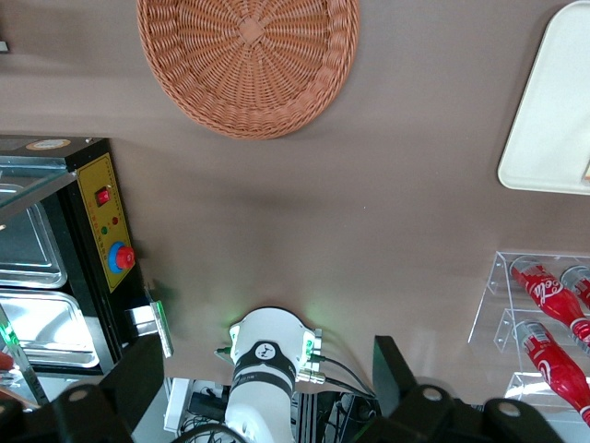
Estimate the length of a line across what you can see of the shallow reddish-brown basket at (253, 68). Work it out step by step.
Real span ≈ 27.5 cm
Opposite edges: (152, 69), (348, 69)
Apparent span = 348 - 152 = 196 px
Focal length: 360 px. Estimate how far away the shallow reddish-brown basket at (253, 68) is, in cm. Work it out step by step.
Depth = focal length * real span / apparent span = 360 * 27.5 / 196 = 50.5 cm
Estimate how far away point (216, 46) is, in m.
0.520
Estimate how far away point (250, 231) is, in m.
0.680
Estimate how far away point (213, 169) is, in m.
0.626
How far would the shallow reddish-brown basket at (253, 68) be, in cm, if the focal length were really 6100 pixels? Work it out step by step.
Depth = focal length * real span / apparent span = 6100 * 27.5 / 196 = 855.9 cm
